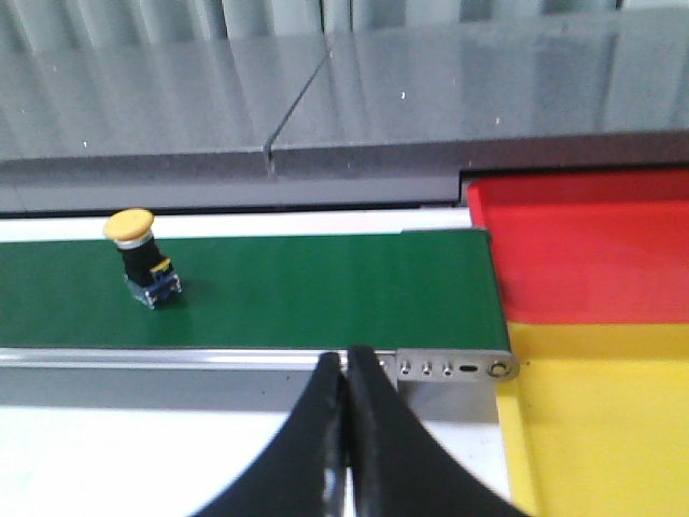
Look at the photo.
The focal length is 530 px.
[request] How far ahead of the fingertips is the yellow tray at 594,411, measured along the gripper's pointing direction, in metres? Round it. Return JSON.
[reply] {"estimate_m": 0.22}
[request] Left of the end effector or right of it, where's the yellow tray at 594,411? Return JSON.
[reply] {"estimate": "right"}
